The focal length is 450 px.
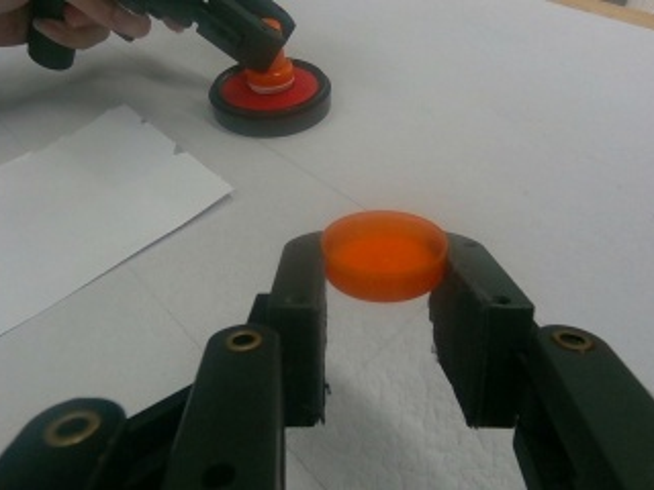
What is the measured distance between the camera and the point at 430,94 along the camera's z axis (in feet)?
0.874

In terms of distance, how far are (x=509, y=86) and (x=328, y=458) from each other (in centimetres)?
24.2

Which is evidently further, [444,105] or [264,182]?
[444,105]

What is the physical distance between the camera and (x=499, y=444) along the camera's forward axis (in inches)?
5.06

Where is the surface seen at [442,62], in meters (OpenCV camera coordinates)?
(0.078, -0.123, 0.295)

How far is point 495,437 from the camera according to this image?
0.426 ft

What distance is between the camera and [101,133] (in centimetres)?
24.1

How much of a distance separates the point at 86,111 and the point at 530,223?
0.820 feet

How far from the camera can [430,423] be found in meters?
0.134

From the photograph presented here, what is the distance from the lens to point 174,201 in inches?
8.03

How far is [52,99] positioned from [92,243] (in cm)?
13.9

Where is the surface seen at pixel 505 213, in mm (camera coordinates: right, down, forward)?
(80, -14, 195)

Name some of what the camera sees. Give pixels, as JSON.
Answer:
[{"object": "orange flat cap", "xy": [383, 254]}]

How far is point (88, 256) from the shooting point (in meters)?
0.185

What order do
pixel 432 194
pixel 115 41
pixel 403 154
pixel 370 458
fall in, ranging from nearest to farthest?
pixel 370 458 → pixel 432 194 → pixel 403 154 → pixel 115 41

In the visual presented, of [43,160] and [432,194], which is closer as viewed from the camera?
[432,194]

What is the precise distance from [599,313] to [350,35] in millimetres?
259

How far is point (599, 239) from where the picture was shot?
0.598ft
